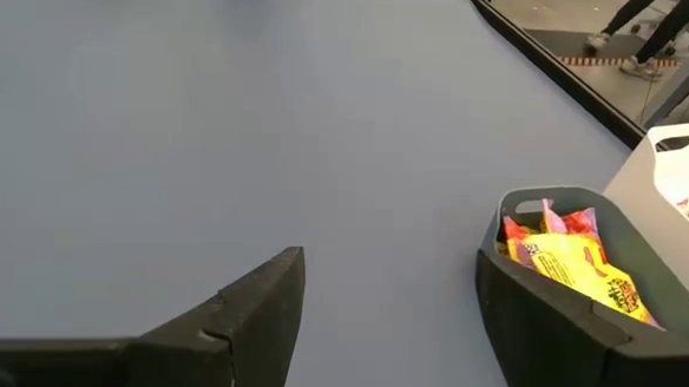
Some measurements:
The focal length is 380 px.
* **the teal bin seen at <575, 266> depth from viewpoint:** 23.7 cm
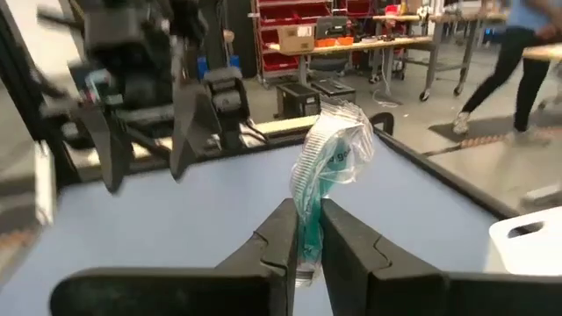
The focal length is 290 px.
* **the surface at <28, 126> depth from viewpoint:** 53.9 cm
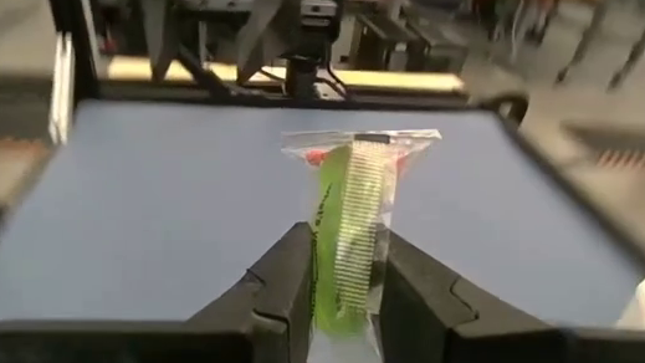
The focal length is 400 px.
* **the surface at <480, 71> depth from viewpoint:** 337.9 cm
